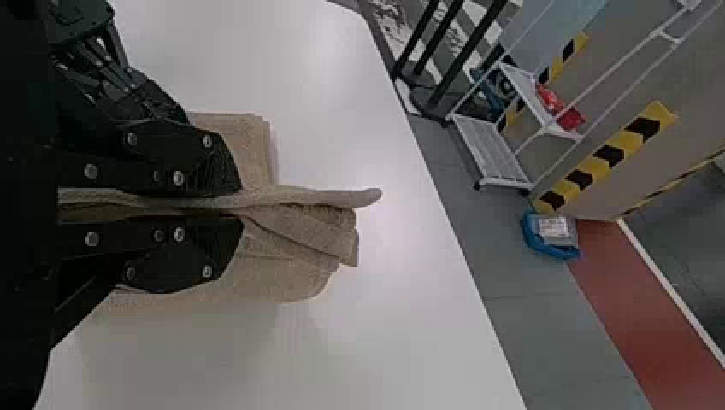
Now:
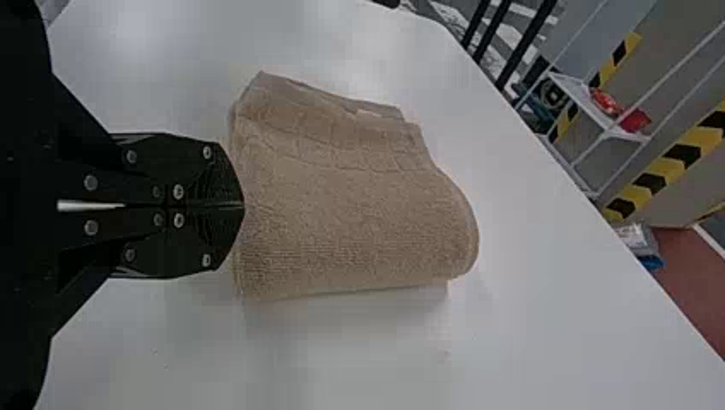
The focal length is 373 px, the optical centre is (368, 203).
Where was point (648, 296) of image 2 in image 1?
[465, 307]
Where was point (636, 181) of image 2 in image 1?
[568, 177]
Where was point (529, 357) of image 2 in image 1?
[318, 364]
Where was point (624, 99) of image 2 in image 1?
[567, 97]
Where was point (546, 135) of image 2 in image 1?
[494, 124]
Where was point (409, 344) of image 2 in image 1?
[199, 351]
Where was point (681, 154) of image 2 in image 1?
[607, 155]
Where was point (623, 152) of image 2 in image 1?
[559, 148]
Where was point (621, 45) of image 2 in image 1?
[570, 43]
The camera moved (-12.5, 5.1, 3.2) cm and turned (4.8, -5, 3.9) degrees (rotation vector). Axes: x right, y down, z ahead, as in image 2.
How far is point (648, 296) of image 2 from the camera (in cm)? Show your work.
Same point in image 1: (465, 307)
Lens distortion: small
Without the rotation = (465, 307) rotated by (-4.8, 5, -3.9) degrees = (512, 337)
Shift in x = 512 - 648 = -136 px
Pixels from centre = 512 - 368 = 144 px
Depth = (focal length * move right - pixels from centre * move ahead) / shift = (373 * (-12.5) - 144 * 3.2) / (-136) = (-4662.5 - 460.8) / (-136) = -5123.3 / (-136) = 37.7 cm
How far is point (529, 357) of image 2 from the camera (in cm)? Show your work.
Same point in image 1: (318, 364)
Lens distortion: small
Without the rotation = (318, 364) rotated by (-4.8, 5, -3.9) degrees = (362, 403)
Shift in x = 362 - 529 = -167 px
Pixels from centre = 362 - 368 = -6 px
Depth = (focal length * move right - pixels from centre * move ahead) / shift = (373 * (-12.5) - (-6) * 3.2) / (-167) = (-4662.5 - (-19.2)) / (-167) = -4643.3 / (-167) = 27.8 cm
